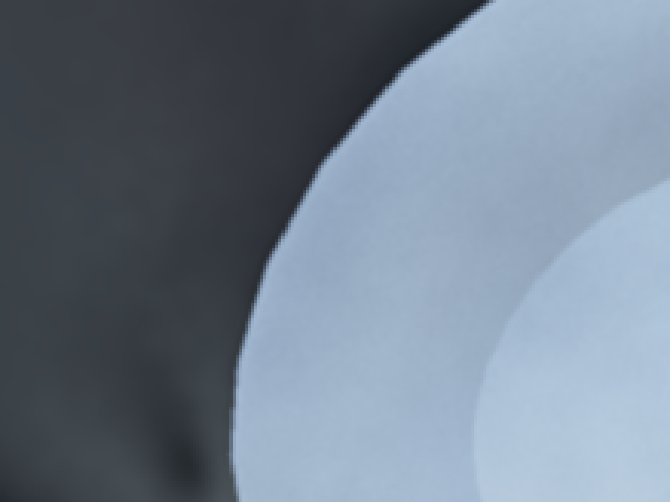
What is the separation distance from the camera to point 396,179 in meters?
0.096

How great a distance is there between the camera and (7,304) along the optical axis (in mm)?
120

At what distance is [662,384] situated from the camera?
0.118 m

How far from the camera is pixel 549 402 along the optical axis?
119 mm

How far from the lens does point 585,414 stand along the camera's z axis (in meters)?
0.120
